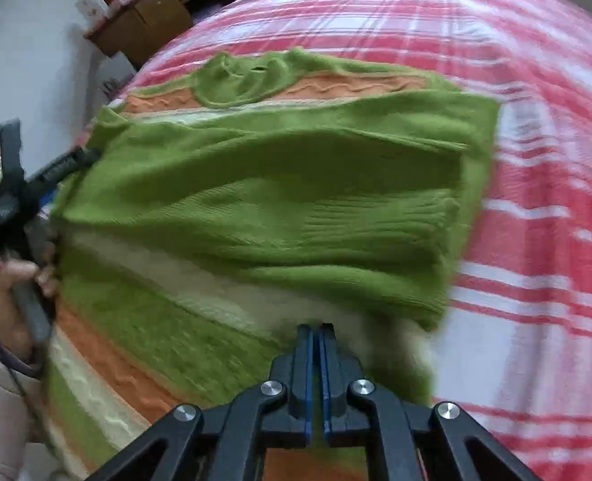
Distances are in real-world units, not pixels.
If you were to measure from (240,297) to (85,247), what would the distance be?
172 millimetres

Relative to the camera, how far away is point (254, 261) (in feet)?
0.43

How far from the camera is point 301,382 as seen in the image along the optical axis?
79 millimetres

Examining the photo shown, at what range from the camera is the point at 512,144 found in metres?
0.13

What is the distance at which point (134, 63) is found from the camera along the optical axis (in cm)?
123.5

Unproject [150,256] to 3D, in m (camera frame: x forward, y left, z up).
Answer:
(0.164, 0.095, -0.009)

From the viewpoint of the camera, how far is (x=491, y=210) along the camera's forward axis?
0.12 m

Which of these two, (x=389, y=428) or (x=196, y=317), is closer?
(x=389, y=428)

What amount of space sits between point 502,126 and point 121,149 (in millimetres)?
332

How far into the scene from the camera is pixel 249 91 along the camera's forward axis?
22.6 centimetres

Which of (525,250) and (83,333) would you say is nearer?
(525,250)

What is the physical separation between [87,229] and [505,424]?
0.32 metres

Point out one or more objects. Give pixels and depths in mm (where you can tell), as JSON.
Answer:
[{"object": "ribbed cuff", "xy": [399, 216], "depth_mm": 108}, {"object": "red plaid bed cover", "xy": [557, 220]}, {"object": "green knit sweater", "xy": [262, 184], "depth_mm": 148}]

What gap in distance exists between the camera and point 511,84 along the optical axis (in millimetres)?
147

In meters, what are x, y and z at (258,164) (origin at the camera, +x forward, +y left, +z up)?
(0.151, 0.021, 0.043)

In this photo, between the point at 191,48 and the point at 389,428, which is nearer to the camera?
the point at 389,428

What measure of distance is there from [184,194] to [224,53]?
8.54 inches

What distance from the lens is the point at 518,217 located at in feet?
0.38
